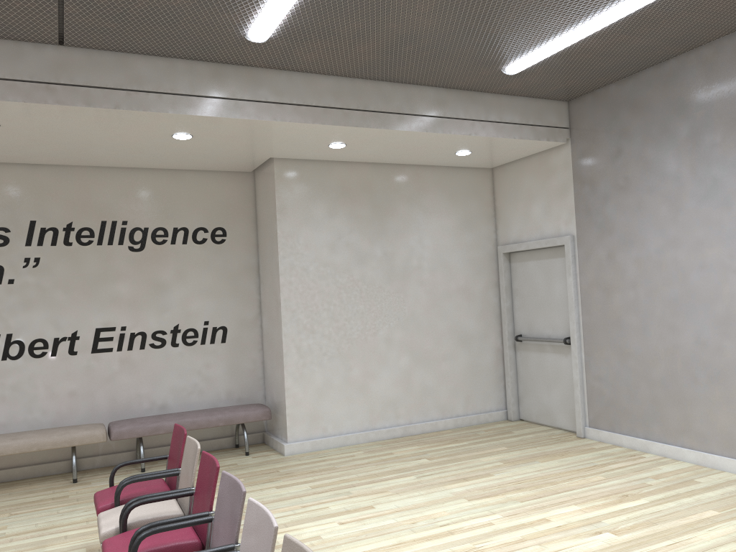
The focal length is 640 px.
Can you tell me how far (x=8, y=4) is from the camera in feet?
14.8

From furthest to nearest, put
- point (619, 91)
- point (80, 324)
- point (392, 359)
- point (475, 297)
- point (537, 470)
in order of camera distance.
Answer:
point (475, 297), point (392, 359), point (80, 324), point (619, 91), point (537, 470)

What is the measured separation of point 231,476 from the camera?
338cm

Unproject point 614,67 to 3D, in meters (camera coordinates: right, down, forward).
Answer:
(2.51, -2.13, 6.49)

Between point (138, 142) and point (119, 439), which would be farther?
point (119, 439)

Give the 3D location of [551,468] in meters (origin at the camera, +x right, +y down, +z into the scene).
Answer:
(1.82, 1.91, 6.32)

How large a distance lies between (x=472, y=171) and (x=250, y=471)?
489 cm

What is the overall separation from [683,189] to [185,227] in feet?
18.5

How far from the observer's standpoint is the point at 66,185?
7.39m

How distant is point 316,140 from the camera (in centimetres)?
683

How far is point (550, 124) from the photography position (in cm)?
748

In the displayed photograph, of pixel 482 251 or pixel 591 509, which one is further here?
pixel 482 251

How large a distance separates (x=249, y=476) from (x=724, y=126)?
18.8ft

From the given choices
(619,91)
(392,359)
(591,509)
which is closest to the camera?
(591,509)

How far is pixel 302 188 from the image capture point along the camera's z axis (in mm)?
7742

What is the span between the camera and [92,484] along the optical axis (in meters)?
6.66

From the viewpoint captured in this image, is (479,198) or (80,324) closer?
(80,324)

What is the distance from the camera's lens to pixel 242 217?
8.27 meters

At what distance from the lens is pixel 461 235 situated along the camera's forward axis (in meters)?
8.69

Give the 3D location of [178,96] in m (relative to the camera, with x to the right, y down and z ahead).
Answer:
(-1.68, -1.59, 5.64)

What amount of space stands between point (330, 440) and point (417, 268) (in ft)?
8.06

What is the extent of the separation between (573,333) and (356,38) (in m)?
4.28

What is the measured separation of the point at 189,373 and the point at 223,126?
10.7 ft
